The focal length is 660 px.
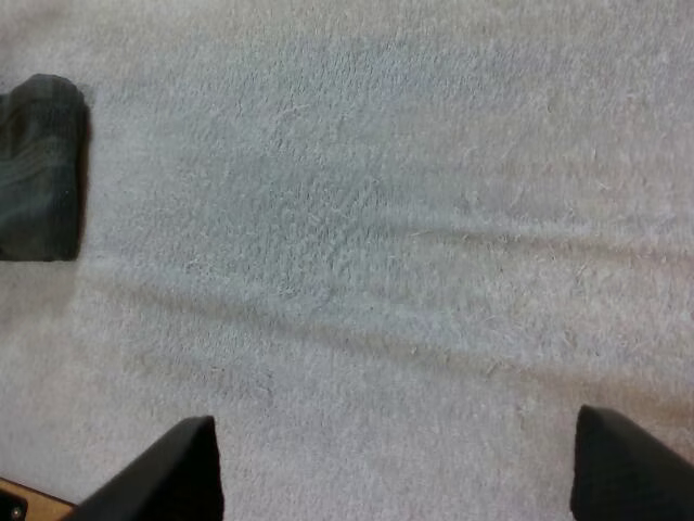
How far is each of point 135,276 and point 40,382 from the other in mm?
113

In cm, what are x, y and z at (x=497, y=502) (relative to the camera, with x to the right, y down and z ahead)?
(7.3, 11.9, 34.2)

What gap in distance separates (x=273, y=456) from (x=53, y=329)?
21.9 cm

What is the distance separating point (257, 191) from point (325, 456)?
18.0cm

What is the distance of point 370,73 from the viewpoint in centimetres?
42.7

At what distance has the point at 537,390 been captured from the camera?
1.129ft

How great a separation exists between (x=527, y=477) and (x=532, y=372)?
0.052 meters

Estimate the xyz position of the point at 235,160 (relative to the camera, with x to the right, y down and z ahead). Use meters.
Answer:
(-0.083, -0.077, 0.463)

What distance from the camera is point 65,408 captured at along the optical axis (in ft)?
1.591

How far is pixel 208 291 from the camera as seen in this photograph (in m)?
0.450

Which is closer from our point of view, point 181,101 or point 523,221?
point 523,221

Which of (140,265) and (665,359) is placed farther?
(140,265)

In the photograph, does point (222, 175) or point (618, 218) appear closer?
point (618, 218)

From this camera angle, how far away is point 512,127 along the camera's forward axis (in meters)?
0.378

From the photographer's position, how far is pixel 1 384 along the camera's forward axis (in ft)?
1.703

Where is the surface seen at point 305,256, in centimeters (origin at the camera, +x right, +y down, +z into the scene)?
(-3.2, -0.9, 42.2)

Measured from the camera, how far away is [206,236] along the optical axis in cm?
46.1

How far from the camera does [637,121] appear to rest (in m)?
0.349

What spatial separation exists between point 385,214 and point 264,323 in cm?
10.6

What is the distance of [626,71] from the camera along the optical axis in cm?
35.6

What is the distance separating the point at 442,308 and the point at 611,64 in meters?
0.161
